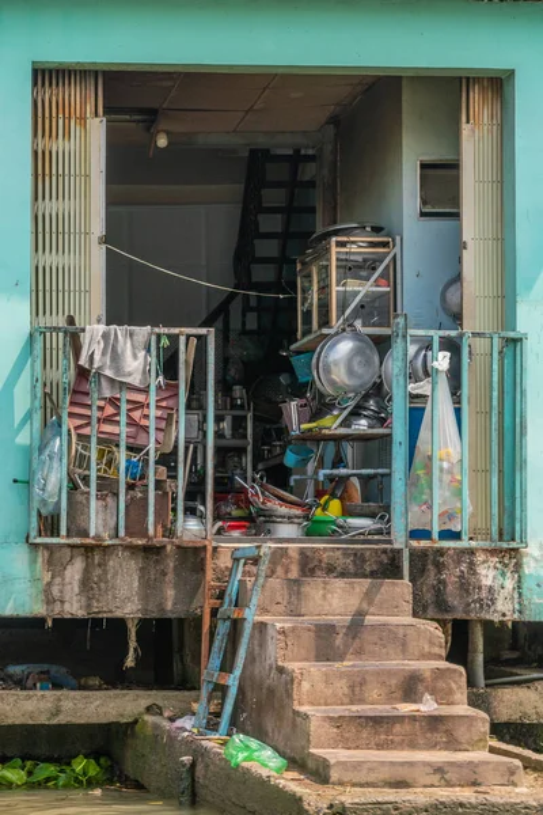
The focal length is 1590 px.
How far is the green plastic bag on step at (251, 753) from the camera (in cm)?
865.6
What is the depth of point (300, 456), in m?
14.27
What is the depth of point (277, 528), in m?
12.24
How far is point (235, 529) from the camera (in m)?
12.75
